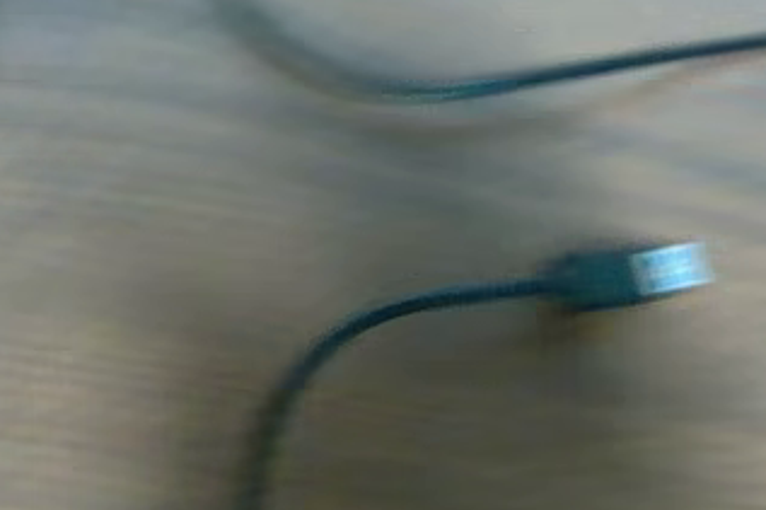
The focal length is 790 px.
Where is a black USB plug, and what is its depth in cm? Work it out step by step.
Position in the image: (600, 279)
Edges: (550, 284), (709, 270)
Apparent size = √((709 - 550)² + (284 - 270)²) = 160 px
Physical size ≈ 4.5 cm
Distance from the camera = focal length × physical size / apparent size = 790 × 4.5 / 160 = 22.2 cm
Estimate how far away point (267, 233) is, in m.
0.209
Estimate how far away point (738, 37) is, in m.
0.245
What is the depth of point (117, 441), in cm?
18.7
